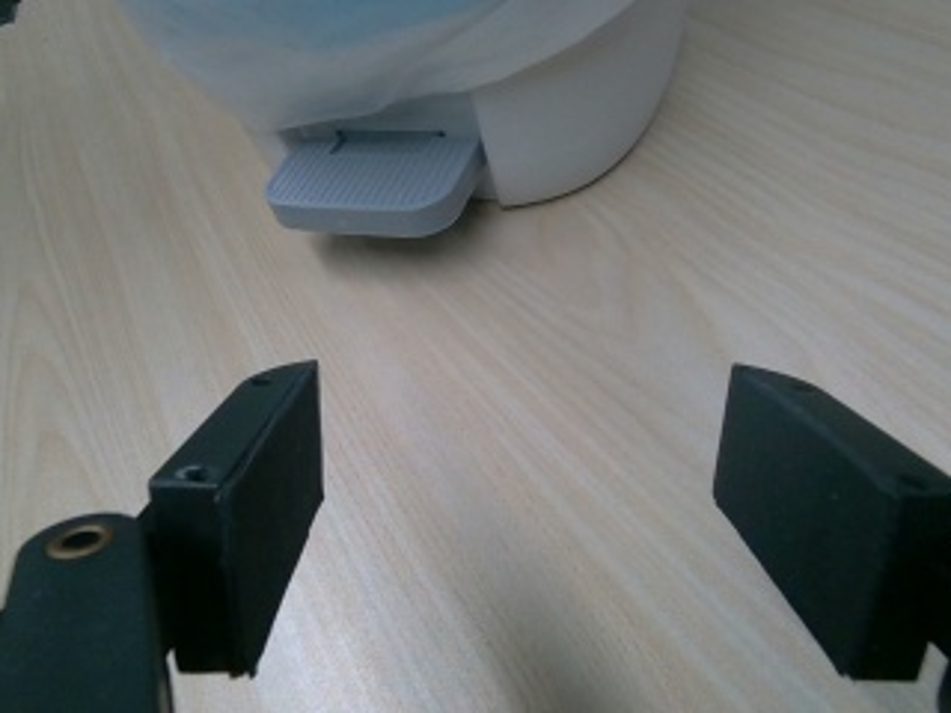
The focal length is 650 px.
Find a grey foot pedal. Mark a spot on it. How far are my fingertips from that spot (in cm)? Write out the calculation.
Where the fingertips would meet: at (507, 393), depth ~ 11.2 cm
Grey foot pedal: at (364, 182), depth ~ 19.9 cm
Ahead = object depth - fingertip depth = 19.9 - 11.2 = 8.7 cm
Right of the fingertips ~ -3.7 cm
Down from the fingertips ~ -6.0 cm
Total distance = sqrt(ahead**2 + right**2 + down**2) = sqrt(8.7**2 + (-3.7)**2 + (-6.0)**2) = 11.2 cm
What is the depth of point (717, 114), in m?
0.231
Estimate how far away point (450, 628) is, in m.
0.143
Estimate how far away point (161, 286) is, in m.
0.238
